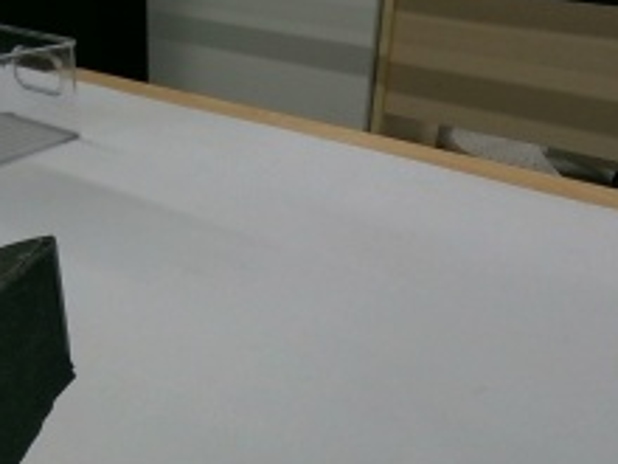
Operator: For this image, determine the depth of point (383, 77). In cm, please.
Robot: approximately 156.1 centimetres
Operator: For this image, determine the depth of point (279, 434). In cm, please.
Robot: approximately 21.7 centimetres
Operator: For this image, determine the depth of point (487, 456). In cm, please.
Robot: approximately 21.4 centimetres
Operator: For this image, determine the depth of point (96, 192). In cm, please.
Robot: approximately 38.5 centimetres
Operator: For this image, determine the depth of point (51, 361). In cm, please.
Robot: approximately 8.6 centimetres
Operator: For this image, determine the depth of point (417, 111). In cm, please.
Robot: approximately 156.1 centimetres
